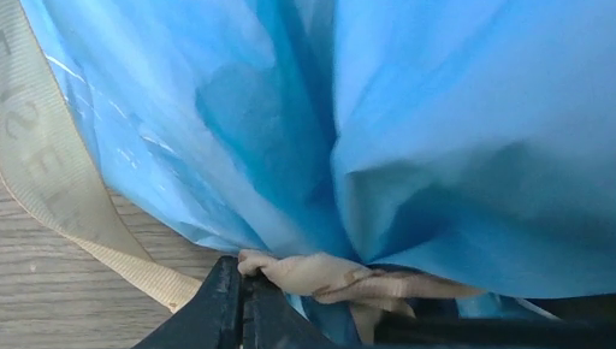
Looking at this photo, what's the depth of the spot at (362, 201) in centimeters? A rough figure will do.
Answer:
12 centimeters
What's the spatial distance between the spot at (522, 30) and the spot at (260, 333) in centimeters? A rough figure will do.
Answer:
8 centimeters
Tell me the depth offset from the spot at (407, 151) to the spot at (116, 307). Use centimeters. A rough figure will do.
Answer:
6 centimeters
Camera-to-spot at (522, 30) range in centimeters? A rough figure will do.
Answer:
12 centimeters
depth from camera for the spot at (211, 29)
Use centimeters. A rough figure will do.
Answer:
11 centimeters
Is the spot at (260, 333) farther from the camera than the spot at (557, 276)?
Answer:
nope
